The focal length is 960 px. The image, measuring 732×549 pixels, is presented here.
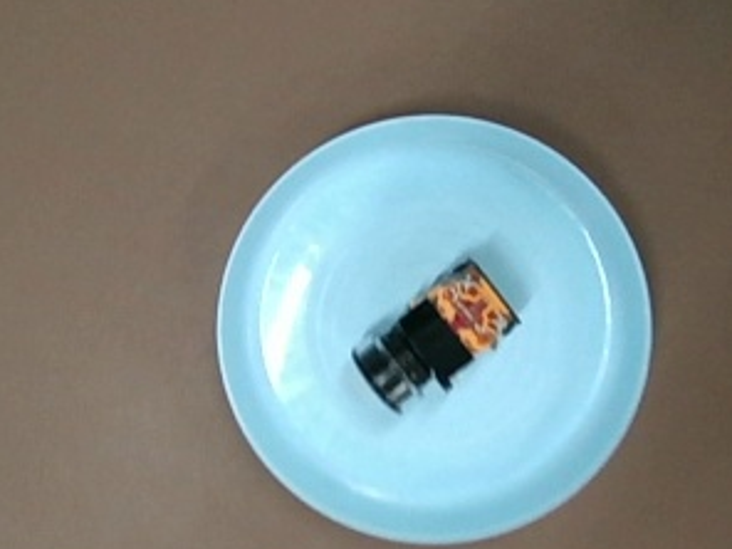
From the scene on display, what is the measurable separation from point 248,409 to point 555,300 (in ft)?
0.469

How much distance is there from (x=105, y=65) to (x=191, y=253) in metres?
0.090

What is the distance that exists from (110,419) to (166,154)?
12.4 cm

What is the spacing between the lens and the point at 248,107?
1.386 ft

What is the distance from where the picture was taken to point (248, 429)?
420 millimetres

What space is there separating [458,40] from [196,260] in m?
0.150

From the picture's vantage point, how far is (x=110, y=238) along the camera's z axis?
43.2cm

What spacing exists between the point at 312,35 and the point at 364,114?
40mm

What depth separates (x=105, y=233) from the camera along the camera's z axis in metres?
0.432

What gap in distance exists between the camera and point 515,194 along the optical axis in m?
0.413

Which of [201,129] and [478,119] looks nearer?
[478,119]

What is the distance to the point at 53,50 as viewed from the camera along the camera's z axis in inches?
16.69

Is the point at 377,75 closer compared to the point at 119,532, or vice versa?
the point at 377,75

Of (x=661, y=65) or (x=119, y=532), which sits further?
(x=119, y=532)

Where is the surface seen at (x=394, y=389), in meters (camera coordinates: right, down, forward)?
(0.012, 0.049, 0.401)

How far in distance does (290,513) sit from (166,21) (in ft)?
0.746

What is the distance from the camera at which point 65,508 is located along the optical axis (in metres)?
0.448

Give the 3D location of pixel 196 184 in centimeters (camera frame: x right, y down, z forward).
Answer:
(-7.5, -4.0, 42.7)

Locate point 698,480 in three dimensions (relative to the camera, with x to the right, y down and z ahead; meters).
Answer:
(0.151, 0.094, 0.429)

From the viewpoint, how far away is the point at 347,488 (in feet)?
1.408

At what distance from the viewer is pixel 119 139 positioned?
0.427 m
